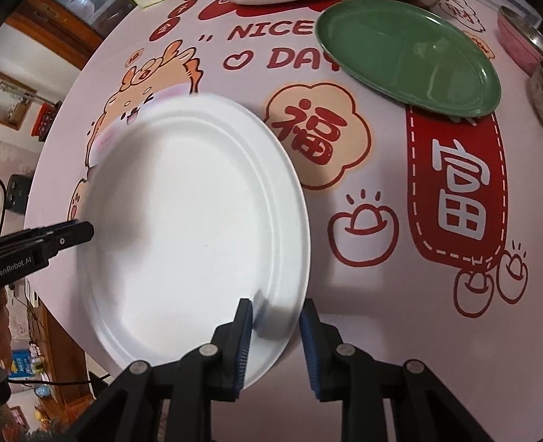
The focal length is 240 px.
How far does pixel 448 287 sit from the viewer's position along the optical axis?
0.373 feet

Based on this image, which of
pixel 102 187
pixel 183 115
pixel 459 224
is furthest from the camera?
pixel 102 187

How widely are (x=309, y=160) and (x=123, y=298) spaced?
18.5 cm

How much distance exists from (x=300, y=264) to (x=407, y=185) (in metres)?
0.09

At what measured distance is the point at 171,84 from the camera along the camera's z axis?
203mm

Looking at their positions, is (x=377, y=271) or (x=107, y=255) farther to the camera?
(x=107, y=255)

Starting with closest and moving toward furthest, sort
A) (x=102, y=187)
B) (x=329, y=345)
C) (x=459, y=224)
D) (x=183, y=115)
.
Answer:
(x=329, y=345), (x=459, y=224), (x=183, y=115), (x=102, y=187)

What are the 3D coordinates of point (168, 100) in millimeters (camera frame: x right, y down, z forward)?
(-81, -98, 157)

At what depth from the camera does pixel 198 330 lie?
5.62 inches

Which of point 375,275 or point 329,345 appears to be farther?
point 375,275

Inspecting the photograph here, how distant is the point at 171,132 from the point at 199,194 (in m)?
0.06

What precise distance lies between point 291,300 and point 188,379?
6.9 centimetres

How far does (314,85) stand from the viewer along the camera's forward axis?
161mm

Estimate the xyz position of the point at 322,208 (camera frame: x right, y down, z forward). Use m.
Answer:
(0.031, -0.008, 0.143)

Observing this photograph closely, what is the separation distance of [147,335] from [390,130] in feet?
0.79

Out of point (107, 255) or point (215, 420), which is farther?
point (107, 255)

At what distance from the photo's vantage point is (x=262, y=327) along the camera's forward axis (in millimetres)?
116

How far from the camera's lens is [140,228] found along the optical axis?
16.9 centimetres

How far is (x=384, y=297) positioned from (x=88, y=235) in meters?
0.24

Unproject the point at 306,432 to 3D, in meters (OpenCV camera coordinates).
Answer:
(0.025, 0.152, 0.116)

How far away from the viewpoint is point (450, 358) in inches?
4.03

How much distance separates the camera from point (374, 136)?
143 mm

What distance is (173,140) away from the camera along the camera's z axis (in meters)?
0.16
